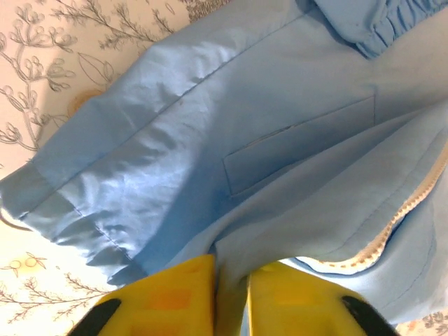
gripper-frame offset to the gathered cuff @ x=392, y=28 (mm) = right by 138, up by 79, forward by 188
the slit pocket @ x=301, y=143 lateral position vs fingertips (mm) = right by 59
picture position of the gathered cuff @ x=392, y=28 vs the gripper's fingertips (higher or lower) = higher
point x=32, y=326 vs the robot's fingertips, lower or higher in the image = lower
